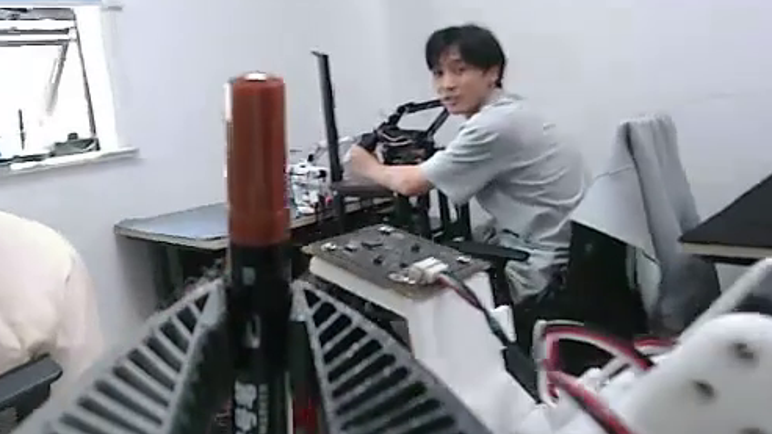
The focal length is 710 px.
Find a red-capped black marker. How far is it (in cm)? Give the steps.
Location: (257, 151)
Edge pixels: (229, 304), (290, 303)
Size in pixels = √((290 - 229)² + (304 - 303)²) = 61 px
Real size ≈ 1.1 cm
Depth = focal length · real size / size in pixels = 710 · 1.1 / 61 = 12.8 cm
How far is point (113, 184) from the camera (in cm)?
245.1
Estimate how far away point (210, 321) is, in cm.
11.6
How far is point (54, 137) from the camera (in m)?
2.401
